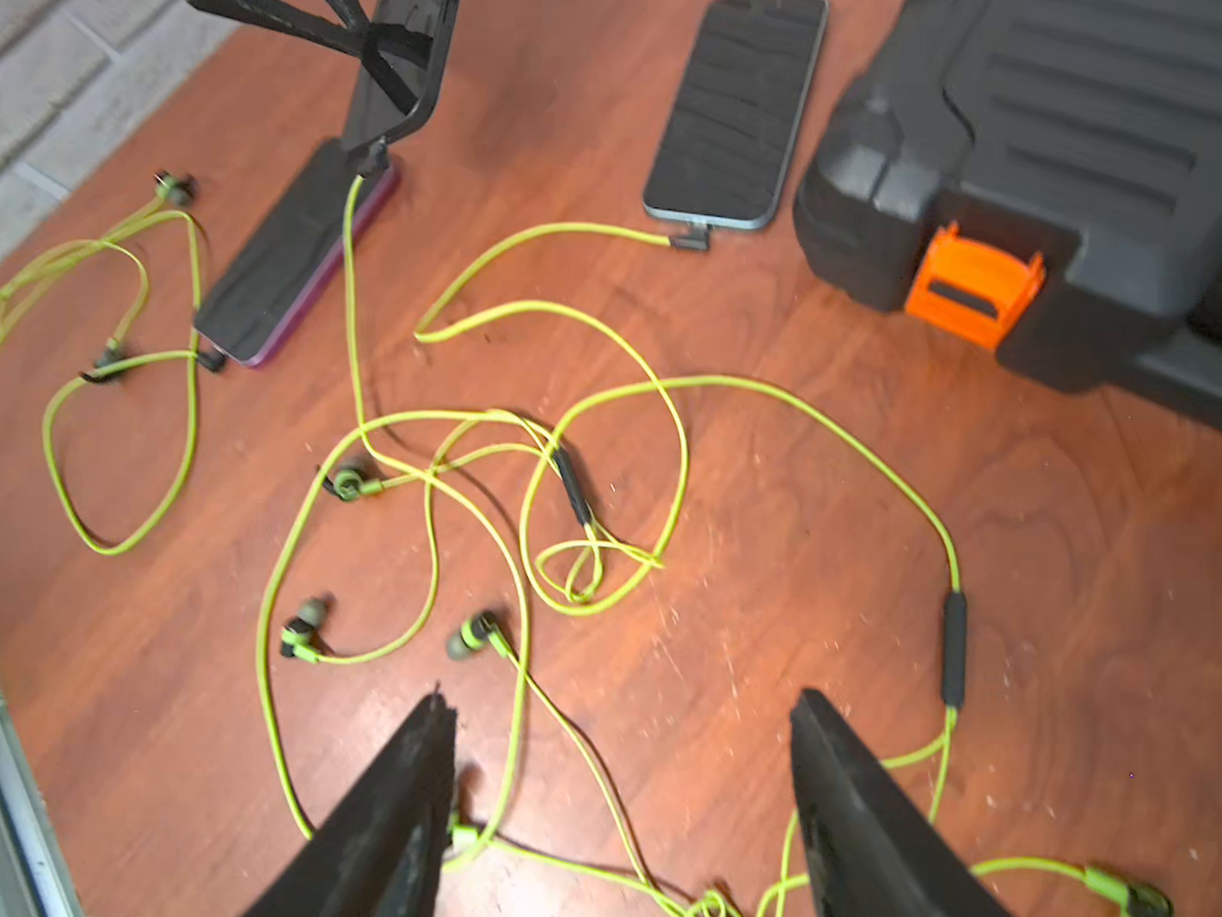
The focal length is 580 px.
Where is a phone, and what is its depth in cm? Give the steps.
Location: (735, 118)
Edges: (678, 89), (798, 123)
Size in pixels = sqrt((798 - 678)**2 + (123 - 89)**2) = 125 px
True size ~ 6.9 cm
Depth = focal length * true size / size in pixels = 580 * 6.9 / 125 = 32.0 cm
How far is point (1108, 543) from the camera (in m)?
0.21
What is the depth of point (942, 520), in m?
0.22
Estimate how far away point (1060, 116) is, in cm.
18.6
